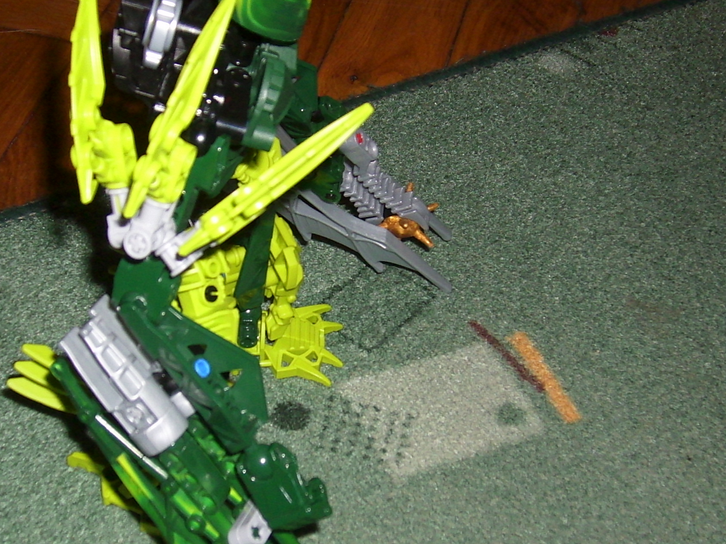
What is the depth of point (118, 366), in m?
0.337
